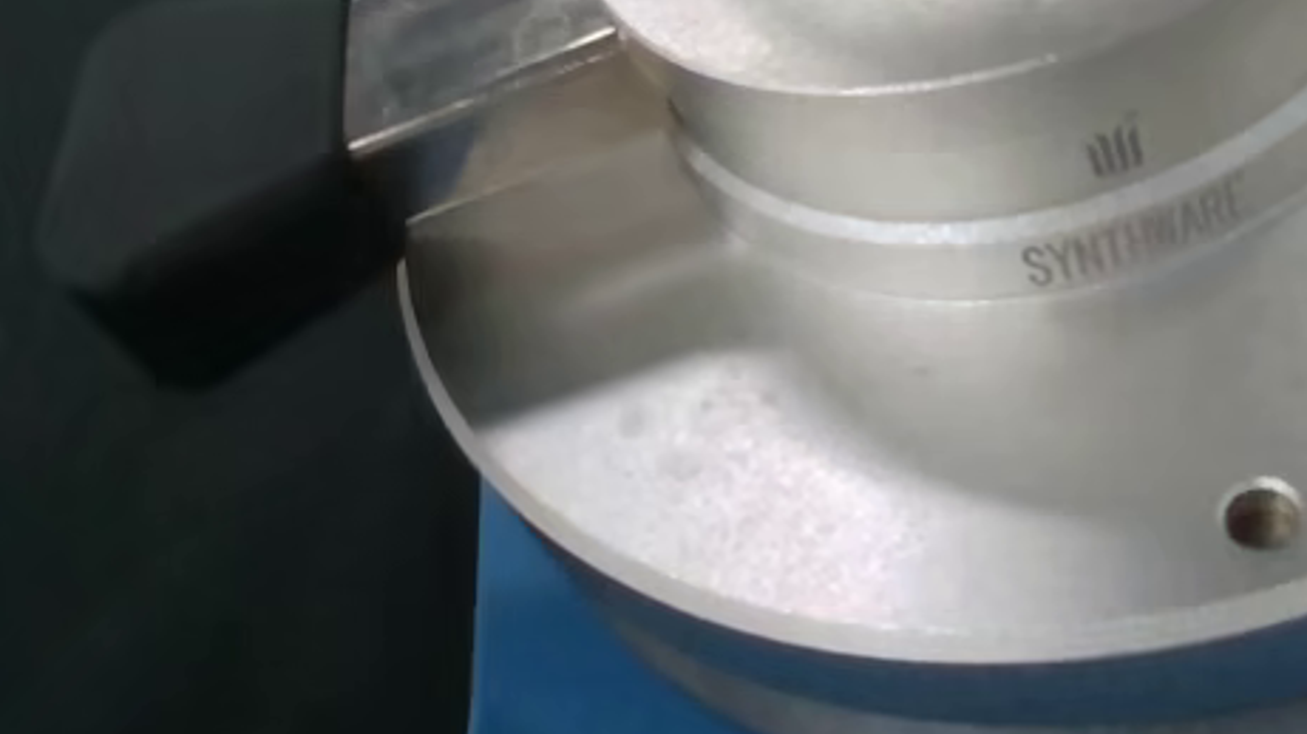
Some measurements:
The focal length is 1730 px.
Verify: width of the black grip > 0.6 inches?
Yes
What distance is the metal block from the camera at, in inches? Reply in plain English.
5.6 inches, roughly.
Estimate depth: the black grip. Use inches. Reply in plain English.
The black grip sits about 6.5 inches away.
